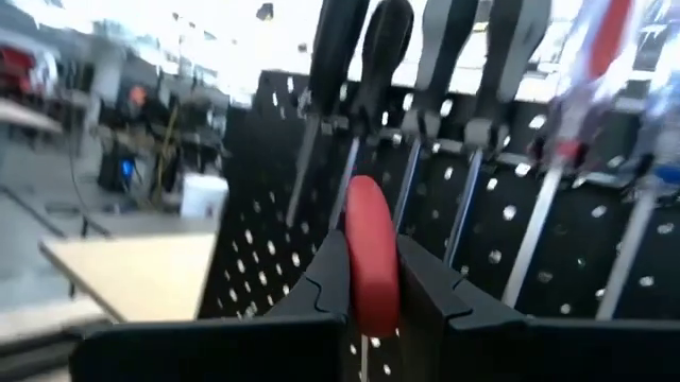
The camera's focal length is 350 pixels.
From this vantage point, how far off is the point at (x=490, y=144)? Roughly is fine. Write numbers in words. Eighteen centimetres
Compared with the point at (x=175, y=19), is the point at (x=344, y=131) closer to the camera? Yes
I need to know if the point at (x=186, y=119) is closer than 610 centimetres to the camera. Yes
